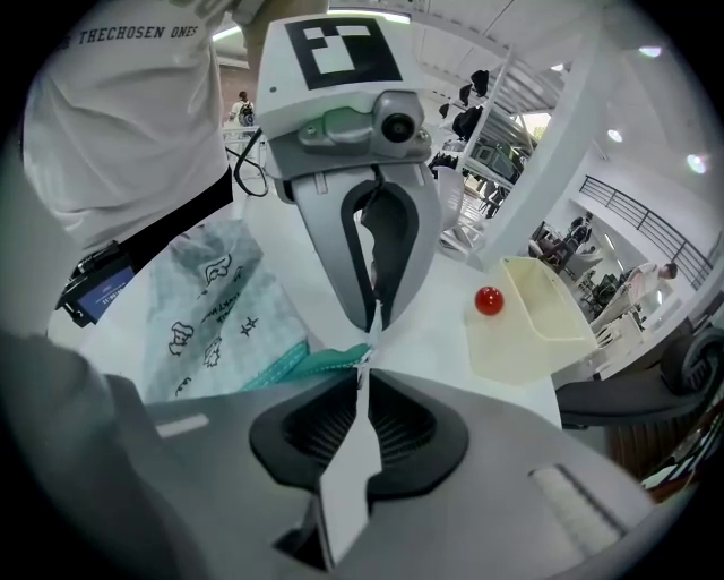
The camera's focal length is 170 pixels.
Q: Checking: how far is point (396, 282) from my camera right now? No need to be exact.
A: Point (396, 282) sits about 12 cm away.
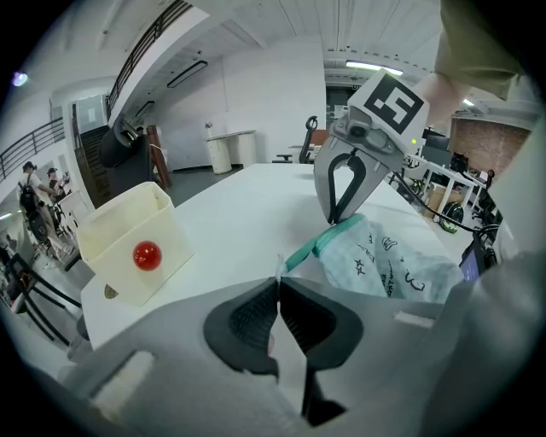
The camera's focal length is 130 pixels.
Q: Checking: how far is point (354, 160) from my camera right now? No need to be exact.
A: Point (354, 160) sits about 15 cm away.
